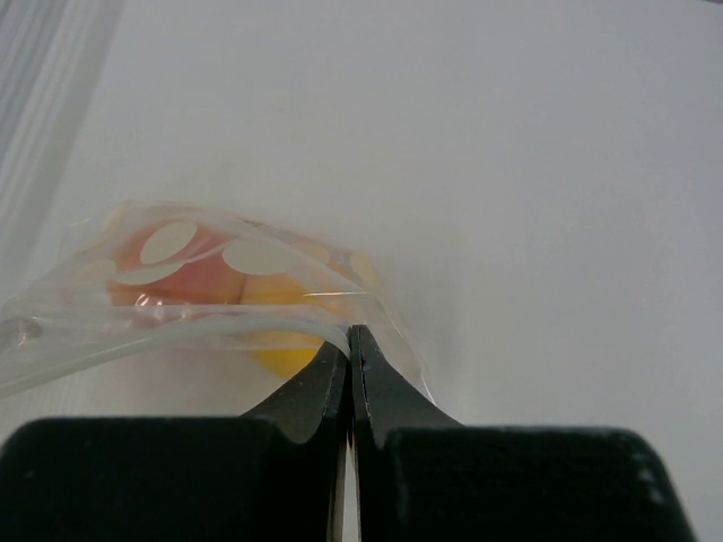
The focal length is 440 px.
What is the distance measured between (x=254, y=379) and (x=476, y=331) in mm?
169

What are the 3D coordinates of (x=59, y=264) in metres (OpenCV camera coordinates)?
(-0.223, -0.007, 0.323)

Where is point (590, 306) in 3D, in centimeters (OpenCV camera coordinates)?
(18.5, 2.6, 35.5)

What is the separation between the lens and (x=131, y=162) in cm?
35.5

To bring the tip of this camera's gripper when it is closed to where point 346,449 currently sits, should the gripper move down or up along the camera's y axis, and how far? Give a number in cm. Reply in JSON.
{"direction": "down", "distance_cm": 2.3}

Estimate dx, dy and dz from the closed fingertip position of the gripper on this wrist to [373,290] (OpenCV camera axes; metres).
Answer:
(0.013, -0.008, 0.192)

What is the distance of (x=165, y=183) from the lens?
352mm

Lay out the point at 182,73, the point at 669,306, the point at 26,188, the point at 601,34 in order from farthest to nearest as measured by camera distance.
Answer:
1. the point at 601,34
2. the point at 182,73
3. the point at 669,306
4. the point at 26,188

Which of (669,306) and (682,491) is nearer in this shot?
(682,491)

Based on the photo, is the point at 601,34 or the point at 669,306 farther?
the point at 601,34

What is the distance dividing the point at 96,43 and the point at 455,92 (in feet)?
1.071

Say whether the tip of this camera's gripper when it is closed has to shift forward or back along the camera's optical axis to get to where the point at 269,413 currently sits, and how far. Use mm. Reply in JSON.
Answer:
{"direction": "back", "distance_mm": 70}

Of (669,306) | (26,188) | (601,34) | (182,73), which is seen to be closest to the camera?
(26,188)

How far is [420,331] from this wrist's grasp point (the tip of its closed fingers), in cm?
19.3

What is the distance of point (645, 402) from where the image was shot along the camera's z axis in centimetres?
33.4

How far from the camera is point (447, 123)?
39.9 centimetres

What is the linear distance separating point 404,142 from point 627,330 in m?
0.240

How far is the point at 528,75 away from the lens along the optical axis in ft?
1.407

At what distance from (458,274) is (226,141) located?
0.725ft

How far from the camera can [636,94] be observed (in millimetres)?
437

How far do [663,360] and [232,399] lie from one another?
13.14 inches

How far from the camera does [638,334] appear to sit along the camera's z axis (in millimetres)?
352

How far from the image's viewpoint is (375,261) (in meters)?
0.348

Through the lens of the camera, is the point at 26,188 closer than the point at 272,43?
Yes

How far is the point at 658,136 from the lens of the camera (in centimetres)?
42.1

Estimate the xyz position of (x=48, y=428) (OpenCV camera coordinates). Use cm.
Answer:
(-2.4, 1.2, 3.4)

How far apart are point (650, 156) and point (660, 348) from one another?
0.605 feet
